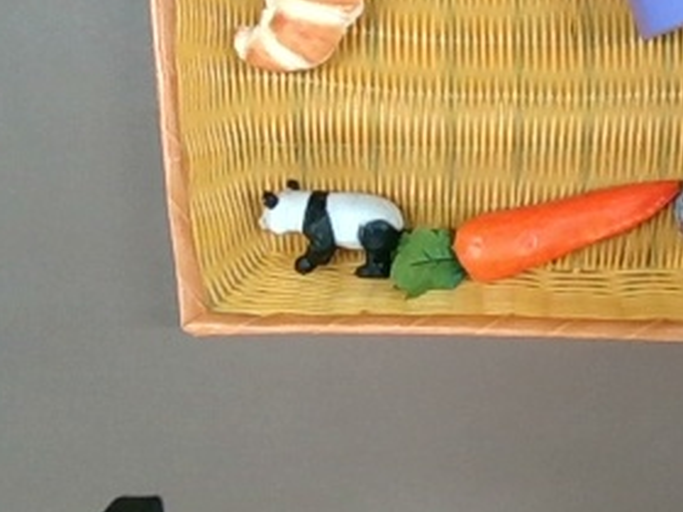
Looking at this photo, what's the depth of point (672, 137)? 55.8 centimeters.
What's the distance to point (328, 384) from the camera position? 63.8 centimeters.
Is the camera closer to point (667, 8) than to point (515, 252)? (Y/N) Y.
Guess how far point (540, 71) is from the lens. 56.9 centimeters.
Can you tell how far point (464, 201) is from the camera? 59.4 centimeters.
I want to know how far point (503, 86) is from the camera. 57.5 centimeters.
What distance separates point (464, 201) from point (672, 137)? 13.5 centimeters.
